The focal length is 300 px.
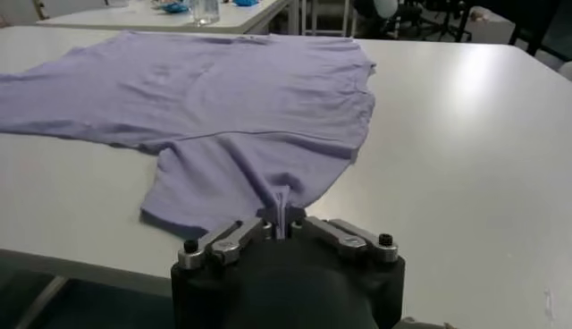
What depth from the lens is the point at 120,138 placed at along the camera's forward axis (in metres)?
0.330

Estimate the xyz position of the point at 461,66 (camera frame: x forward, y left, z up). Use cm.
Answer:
(49.4, -29.0, 17.0)

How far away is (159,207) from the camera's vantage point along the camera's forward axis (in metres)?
0.237

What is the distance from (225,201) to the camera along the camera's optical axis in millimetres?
261

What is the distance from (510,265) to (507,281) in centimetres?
1.4

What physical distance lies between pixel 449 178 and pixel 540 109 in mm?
213

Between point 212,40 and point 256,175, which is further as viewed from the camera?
point 212,40

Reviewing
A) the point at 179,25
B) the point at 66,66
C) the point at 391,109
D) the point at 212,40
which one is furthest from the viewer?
the point at 179,25

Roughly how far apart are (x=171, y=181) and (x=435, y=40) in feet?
12.483

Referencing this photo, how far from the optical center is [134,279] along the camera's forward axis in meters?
0.202

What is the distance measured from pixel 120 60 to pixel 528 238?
0.640 meters

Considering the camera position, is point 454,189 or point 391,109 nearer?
point 454,189

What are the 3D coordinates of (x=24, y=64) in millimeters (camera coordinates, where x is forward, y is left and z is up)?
(537, 483, 188)

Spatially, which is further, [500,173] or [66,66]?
[66,66]

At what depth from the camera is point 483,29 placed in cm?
353.0

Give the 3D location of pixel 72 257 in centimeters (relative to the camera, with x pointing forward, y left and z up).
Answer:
(20.8, 15.3, -6.4)

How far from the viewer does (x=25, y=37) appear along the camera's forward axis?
69.3 cm

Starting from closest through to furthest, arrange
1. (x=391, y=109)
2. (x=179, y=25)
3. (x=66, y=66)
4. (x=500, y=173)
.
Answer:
(x=500, y=173) → (x=391, y=109) → (x=66, y=66) → (x=179, y=25)

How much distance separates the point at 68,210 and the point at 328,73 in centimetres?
38.4

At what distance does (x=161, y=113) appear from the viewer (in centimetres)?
37.3

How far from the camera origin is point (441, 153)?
0.299 m

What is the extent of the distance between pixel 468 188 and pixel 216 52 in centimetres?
49.9

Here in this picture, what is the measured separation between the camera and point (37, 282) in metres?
0.973
